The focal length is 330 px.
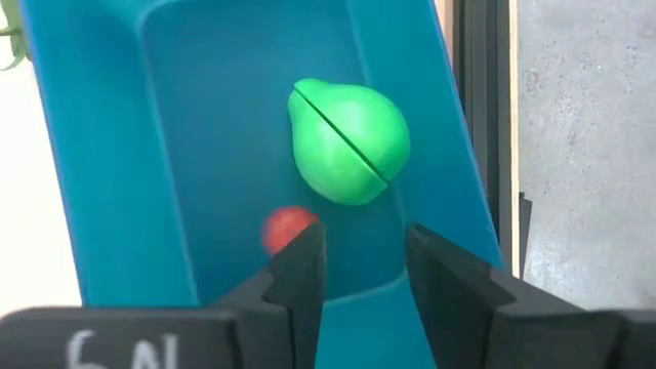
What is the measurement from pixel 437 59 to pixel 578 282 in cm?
128.1

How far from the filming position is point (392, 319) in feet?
0.548

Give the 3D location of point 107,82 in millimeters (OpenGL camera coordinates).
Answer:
(-85, 39, -128)

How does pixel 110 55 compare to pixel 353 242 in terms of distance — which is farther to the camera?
pixel 353 242

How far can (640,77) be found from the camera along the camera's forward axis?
3.675ft

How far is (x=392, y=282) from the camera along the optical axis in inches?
6.76

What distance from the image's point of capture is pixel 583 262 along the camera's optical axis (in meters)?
1.070

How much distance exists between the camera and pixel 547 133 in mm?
1069

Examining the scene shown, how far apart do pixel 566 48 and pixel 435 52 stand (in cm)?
129.8

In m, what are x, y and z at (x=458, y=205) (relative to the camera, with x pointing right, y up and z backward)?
(0.048, -0.008, -0.121)

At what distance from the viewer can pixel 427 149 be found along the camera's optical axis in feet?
0.435

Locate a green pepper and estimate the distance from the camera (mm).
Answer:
(350, 142), 127 mm

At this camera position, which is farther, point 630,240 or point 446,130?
point 630,240

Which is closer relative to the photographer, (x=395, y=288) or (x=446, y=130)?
(x=446, y=130)

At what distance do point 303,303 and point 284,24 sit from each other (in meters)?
0.147

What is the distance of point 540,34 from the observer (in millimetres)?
1082

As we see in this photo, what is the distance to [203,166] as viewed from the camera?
6.46 inches

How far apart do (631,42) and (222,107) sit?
151.1 cm
